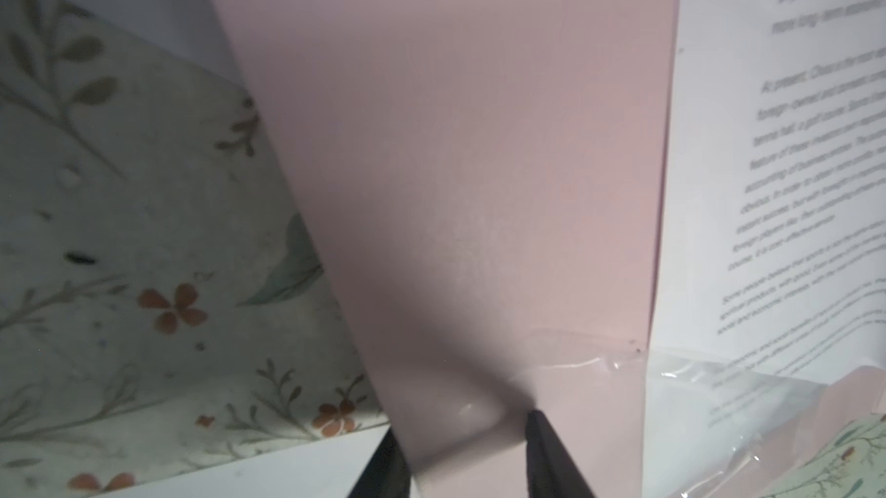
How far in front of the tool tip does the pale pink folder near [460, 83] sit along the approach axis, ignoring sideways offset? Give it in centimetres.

0.9 centimetres

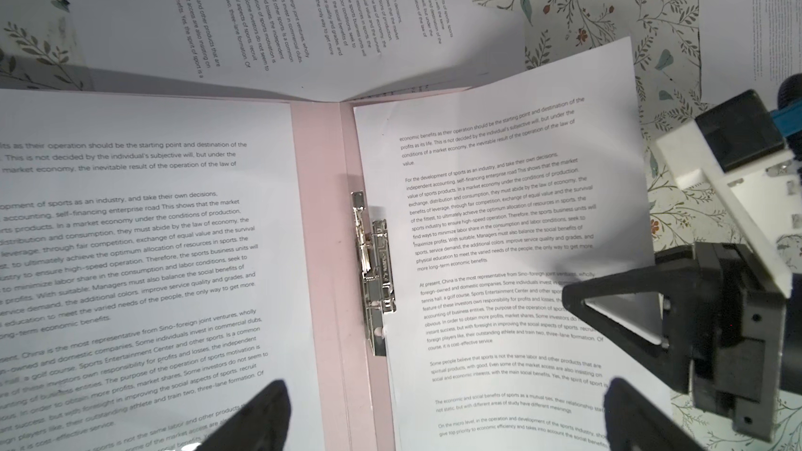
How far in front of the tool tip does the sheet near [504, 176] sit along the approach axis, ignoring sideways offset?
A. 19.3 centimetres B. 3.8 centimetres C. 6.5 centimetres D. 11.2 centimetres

A

